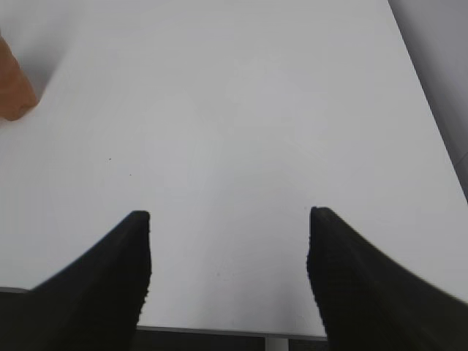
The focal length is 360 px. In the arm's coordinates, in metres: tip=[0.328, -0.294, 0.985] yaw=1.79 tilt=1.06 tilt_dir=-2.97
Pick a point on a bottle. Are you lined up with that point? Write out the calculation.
Bottle: pixel (13, 83)
Where the gripper would land if lowered straight down: (206, 347)
Offset right in the picture ≈ -0.217 m
Offset up in the picture ≈ 0.253 m
Picture right, in the arm's axes = (cos(yaw), sin(yaw)) = (cos(1.79), sin(1.79)) = (-0.217, 0.976)
Picture up, in the arm's axes = (-sin(yaw), cos(yaw)) = (-0.976, -0.217)
Move = offset right * picture right + offset up * picture up = -0.217 * (-0.217, 0.976) + 0.253 * (-0.976, -0.217) = (-0.200, -0.267) m
Target = tip + move = (0.328, -0.294) + (-0.200, -0.267) = (0.128, -0.561) m
Distance to move = sqrt((-0.200)^2 + (-0.267)^2) = 0.334 m
Lined up (within 0.02 m)? 0.334 >= 0.02, so no
